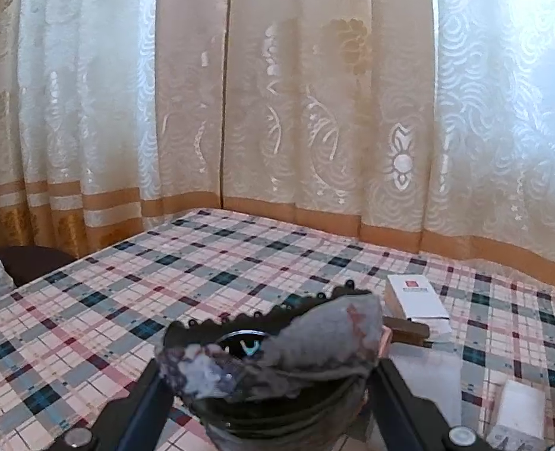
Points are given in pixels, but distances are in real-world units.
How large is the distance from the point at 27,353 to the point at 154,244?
9.42 inches

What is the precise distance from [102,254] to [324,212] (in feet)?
0.998

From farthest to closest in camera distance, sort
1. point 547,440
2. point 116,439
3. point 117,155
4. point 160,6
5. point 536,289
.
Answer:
1. point 117,155
2. point 160,6
3. point 536,289
4. point 547,440
5. point 116,439

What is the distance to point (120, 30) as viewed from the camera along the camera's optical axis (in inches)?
21.36

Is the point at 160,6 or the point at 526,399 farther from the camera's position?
the point at 160,6

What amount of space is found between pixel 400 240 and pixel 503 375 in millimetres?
247

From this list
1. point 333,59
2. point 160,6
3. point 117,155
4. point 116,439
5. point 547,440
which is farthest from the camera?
point 117,155

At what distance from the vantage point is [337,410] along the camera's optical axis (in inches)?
3.51

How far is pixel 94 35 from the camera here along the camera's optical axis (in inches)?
21.58

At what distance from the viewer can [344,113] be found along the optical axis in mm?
456

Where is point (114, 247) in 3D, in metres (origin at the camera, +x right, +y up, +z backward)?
(-0.213, -0.025, -0.443)

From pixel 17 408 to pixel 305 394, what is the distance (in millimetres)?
219

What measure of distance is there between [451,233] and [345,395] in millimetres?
391

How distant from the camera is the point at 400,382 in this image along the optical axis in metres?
0.091

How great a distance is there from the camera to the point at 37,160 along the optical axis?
77.3 cm

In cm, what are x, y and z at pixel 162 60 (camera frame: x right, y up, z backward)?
(-17.6, 26.4, -51.0)

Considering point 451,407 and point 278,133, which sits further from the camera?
point 278,133

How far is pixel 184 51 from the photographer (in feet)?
1.649

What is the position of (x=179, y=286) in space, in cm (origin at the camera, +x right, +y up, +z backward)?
(-9.8, -6.0, -35.2)

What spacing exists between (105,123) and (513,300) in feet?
2.279

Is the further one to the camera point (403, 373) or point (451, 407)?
point (403, 373)

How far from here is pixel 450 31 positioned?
0.333 metres

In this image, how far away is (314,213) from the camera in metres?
0.519
